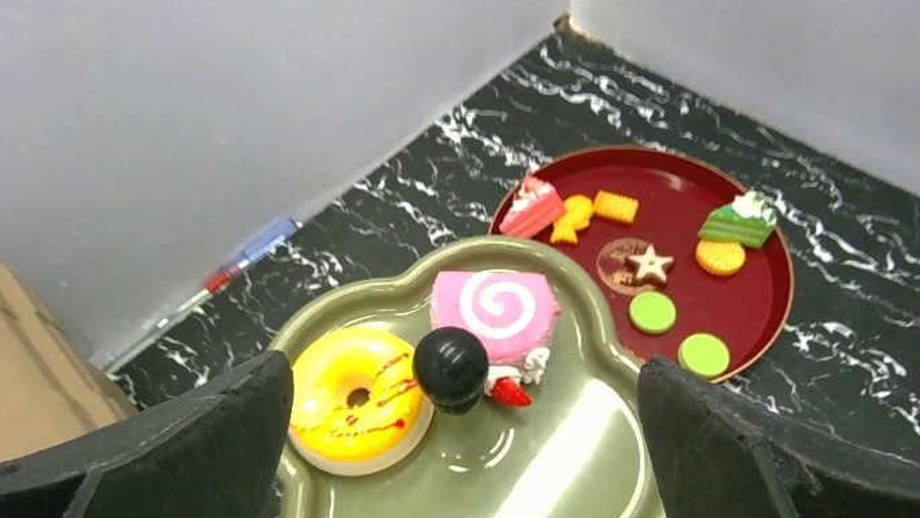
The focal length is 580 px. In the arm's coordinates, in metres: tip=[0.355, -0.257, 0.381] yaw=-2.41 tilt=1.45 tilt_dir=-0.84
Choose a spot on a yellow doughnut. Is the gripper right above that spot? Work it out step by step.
Yellow doughnut: pixel (362, 407)
Where the gripper would land: (478, 491)
Error right in the image ~ -0.049 m
Error up in the image ~ 0.029 m
Image right, in the arm's axes = (cos(yaw), sin(yaw)) = (cos(-2.41), sin(-2.41)) = (-0.744, -0.668)
Image up, in the arm's axes = (-sin(yaw), cos(yaw)) = (0.668, -0.744)
Move = error right * image right + error up * image up = -0.049 * (-0.744, -0.668) + 0.029 * (0.668, -0.744) = (0.056, 0.011) m
New position = tip + move = (0.355, -0.257) + (0.056, 0.011) = (0.411, -0.246) m
Length of the move = sqrt(0.056**2 + 0.011**2) = 0.057 m
Lined up (within 0.02 m)? 0.057 >= 0.02, so no
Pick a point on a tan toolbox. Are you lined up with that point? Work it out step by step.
Tan toolbox: pixel (10, 394)
Where the gripper would land: (478, 491)
Error right in the image ~ -0.270 m
Error up in the image ~ 0.065 m
Image right, in the arm's axes = (cos(yaw), sin(yaw)) = (cos(-2.41), sin(-2.41)) = (-0.744, -0.668)
Image up, in the arm's axes = (-sin(yaw), cos(yaw)) = (0.668, -0.744)
Move = error right * image right + error up * image up = -0.270 * (-0.744, -0.668) + 0.065 * (0.668, -0.744) = (0.244, 0.132) m
New position = tip + move = (0.355, -0.257) + (0.244, 0.132) = (0.599, -0.125) m
Length of the move = sqrt(0.244**2 + 0.132**2) = 0.277 m
Lined up (within 0.02 m)? 0.277 >= 0.02, so no
